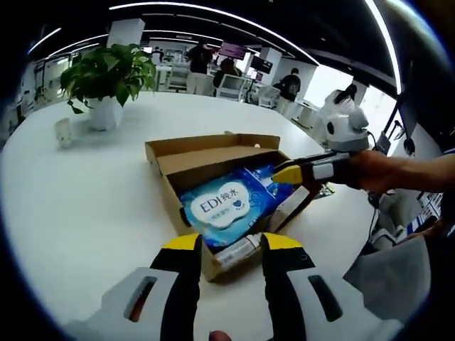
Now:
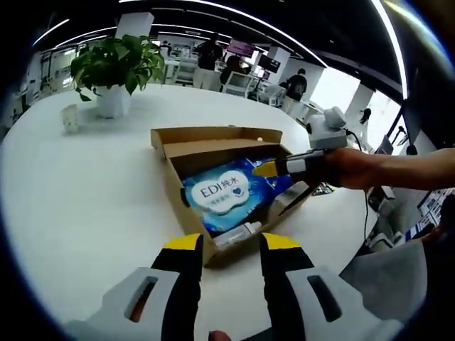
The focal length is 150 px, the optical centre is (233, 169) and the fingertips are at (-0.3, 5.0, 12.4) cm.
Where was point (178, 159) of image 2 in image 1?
[174, 175]
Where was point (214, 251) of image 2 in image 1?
[217, 269]
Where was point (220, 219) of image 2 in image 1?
[222, 233]
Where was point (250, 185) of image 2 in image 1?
[250, 195]
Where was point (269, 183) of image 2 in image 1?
[269, 192]
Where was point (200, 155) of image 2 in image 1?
[198, 169]
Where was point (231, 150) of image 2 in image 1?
[230, 161]
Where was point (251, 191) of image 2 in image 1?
[252, 202]
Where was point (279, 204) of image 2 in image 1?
[280, 214]
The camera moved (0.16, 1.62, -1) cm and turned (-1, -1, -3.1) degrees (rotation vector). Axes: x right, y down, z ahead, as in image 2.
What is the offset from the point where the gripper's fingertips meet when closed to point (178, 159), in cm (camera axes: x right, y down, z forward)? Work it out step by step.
Same point in image 1: (174, 175)
Lens distortion: too large to triangulate
Estimated depth ≈ 22.4 cm
Right of the camera ≈ -8.6 cm
Down from the camera ≈ -1.6 cm
From the fingertips = (right, down, depth) − fingertips = (-8.6, -1.6, 22.4) − (-0.3, 5.0, 12.4) = (-8.3, -6.6, 10.0) cm
Between the fingers? no
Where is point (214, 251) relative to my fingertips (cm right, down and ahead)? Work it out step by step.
Same point in image 1: (217, 269)
Lens distortion: too large to triangulate
Estimated depth ≈ 15.0 cm
Right of the camera ≈ -2.1 cm
Down from the camera ≈ 9.2 cm
From the fingertips = (right, down, depth) − fingertips = (-2.1, 9.2, 15.0) − (-0.3, 5.0, 12.4) = (-1.8, 4.2, 2.6) cm
Between the fingers? no
